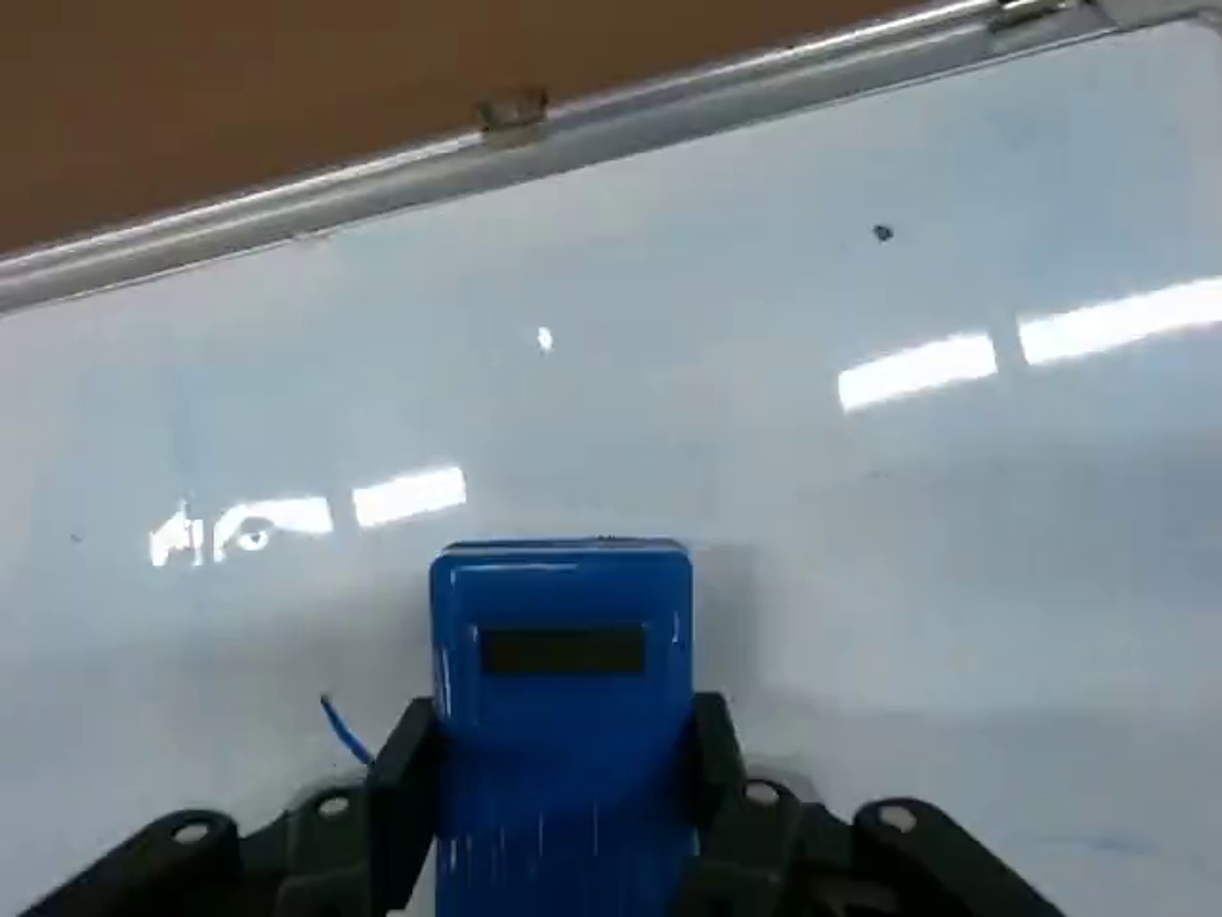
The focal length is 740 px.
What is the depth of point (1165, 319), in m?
0.16
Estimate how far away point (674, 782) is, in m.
0.13
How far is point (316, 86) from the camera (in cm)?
20.7
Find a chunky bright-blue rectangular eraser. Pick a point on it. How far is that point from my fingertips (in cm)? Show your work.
Where the fingertips would meet: at (572, 721), depth: about 15.6 cm
Chunky bright-blue rectangular eraser: at (562, 639), depth: about 13.3 cm
Forward = object depth - fingertip depth = 13.3 - 15.6 = -2.3 cm
Right of the fingertips: about -0.1 cm
Down from the fingertips: about -2.3 cm
Distance = sqrt(forward^2 + right^2 + down^2) = sqrt((-2.3)^2 + (-0.1)^2 + (-2.3)^2) = 3.3 cm
